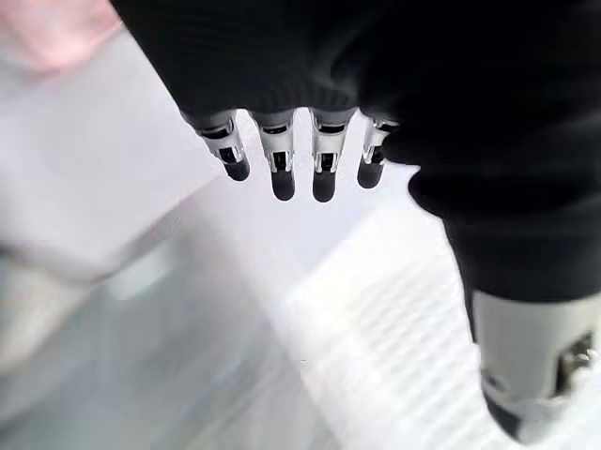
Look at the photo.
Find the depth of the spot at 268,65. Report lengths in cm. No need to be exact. The spot at 268,65 sits about 8cm away.
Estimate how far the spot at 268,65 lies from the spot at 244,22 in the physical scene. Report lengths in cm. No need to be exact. Somewhere around 1cm.
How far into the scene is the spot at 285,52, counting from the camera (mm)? 73mm, roughly.
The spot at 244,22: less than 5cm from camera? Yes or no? No
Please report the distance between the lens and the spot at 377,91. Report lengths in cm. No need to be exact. The depth is 7cm.
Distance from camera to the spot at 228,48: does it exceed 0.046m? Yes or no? Yes
